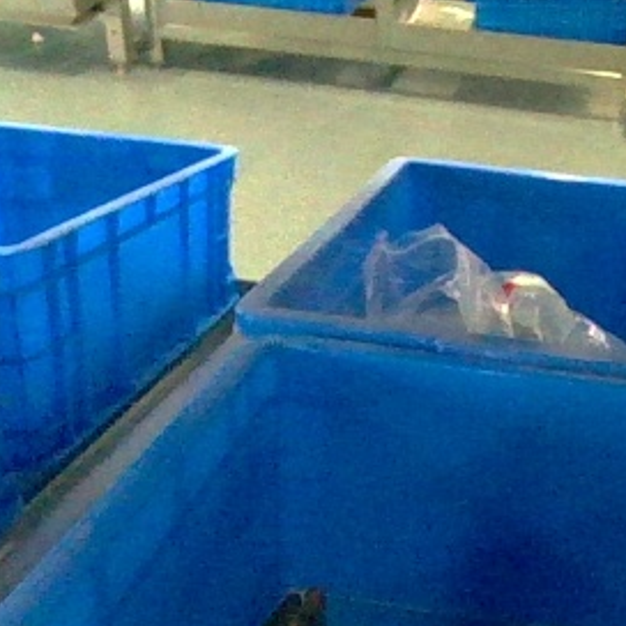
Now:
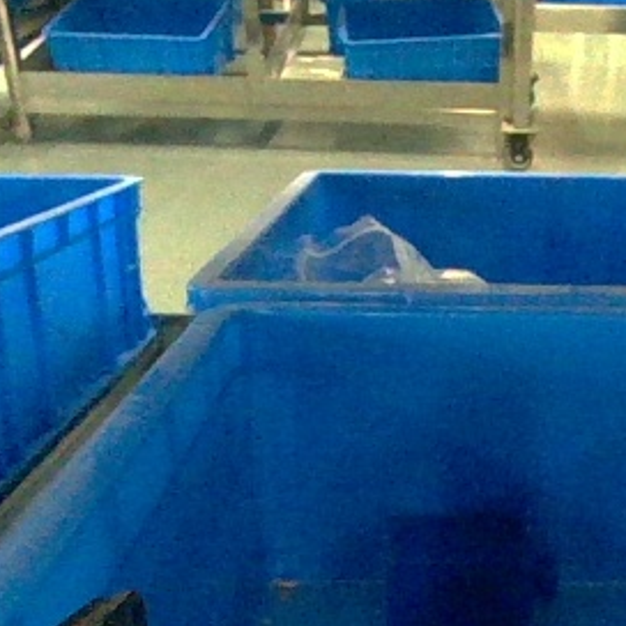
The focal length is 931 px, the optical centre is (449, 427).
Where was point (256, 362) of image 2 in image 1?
[290, 392]
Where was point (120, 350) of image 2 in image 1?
[200, 318]
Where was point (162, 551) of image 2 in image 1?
[159, 592]
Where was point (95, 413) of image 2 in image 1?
[167, 382]
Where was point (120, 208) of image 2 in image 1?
[213, 181]
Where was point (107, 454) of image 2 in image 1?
[108, 515]
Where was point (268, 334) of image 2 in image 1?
[302, 368]
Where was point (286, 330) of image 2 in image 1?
[320, 366]
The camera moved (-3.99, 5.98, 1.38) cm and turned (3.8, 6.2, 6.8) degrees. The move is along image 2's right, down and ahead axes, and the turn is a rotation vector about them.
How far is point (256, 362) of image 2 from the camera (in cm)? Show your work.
Match in image 1: (290, 392)
Lens distortion: small
With the camera's turn undone = (290, 392) rotated by (-3.8, -6.2, -6.8) degrees = (185, 479)
Shift in y = 479 - 362 = 117 px
Pixels from centre = 479 - 427 = 52 px
Depth = (focal length * move down - pixels from centre * move ahead) / shift = (931 * 5.98 - 52 * 1.38) / 117 = (5567.38 - 71.76) / 117 = 5495.62 / 117 = 47.0 cm
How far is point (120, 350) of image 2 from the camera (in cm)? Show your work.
Match in image 1: (200, 318)
Lens distortion: small
With the camera's turn undone = (200, 318) rotated by (-3.8, -6.2, -6.8) degrees = (82, 415)
Shift in y = 415 - 350 = 65 px
Pixels from centre = 415 - 427 = -12 px
Depth = (focal length * move down - pixels from centre * move ahead) / shift = (931 * 5.98 - (-12) * 1.38) / 65 = (5567.38 - (-16.56)) / 65 = 5583.94 / 65 = 85.9 cm
